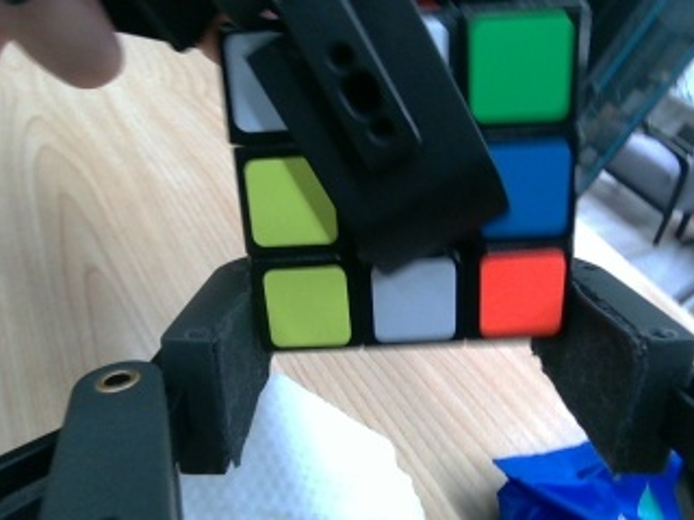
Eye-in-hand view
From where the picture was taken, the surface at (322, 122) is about 7.4 cm away.
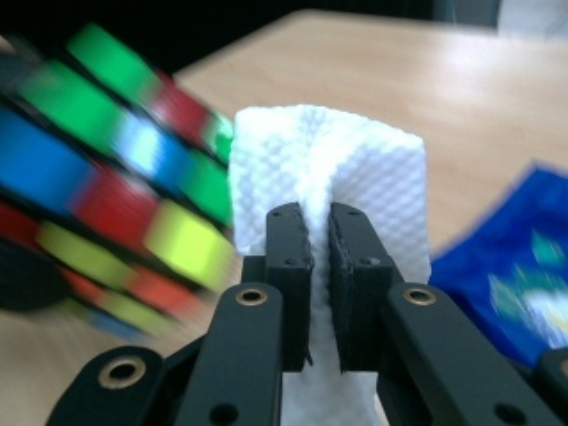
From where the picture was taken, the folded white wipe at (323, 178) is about 10.4 cm away.
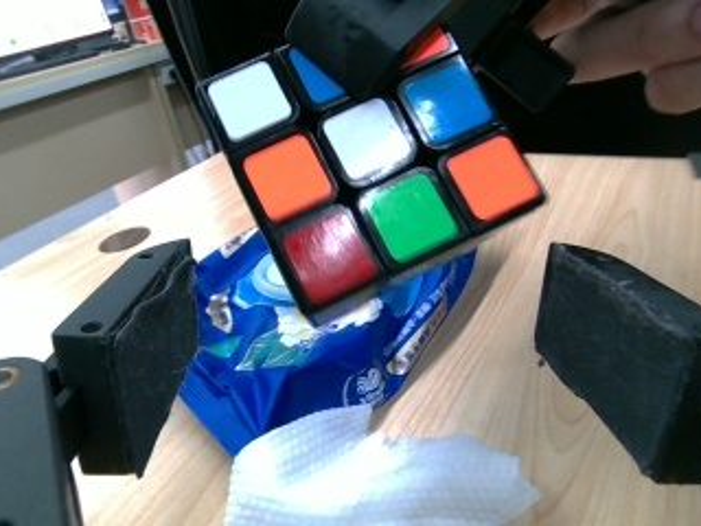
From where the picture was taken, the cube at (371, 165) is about 10.0 cm away.
